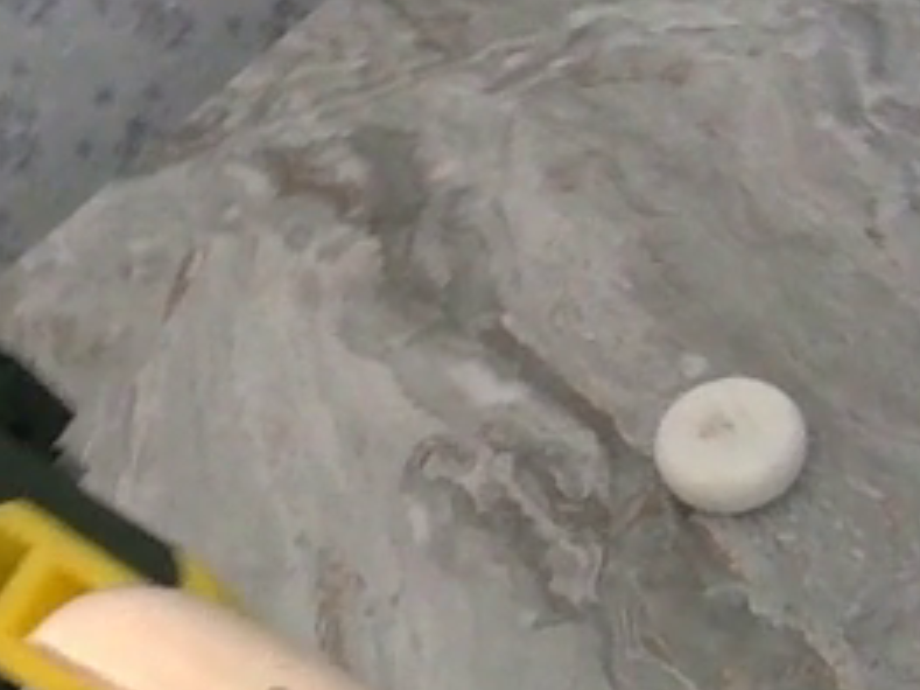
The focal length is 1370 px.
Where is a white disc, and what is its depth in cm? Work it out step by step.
Location: (729, 439)
Edges: (655, 446), (806, 446)
Size in pixels = 806 − 655 = 151 px
Real size ≈ 4.8 cm
Distance from the camera = focal length × real size ÷ size in pixels = 1370 × 4.8 ÷ 151 = 43.5 cm
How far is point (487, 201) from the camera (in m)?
0.61
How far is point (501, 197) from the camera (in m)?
0.60
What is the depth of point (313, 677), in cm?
14.5
